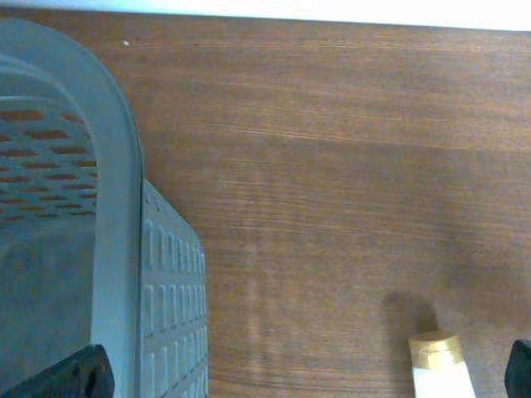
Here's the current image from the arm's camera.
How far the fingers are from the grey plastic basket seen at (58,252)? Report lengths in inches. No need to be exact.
17
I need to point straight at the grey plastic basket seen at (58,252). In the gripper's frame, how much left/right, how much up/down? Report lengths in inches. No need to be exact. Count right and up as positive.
(-11, -6)
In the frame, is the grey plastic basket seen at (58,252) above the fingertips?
yes
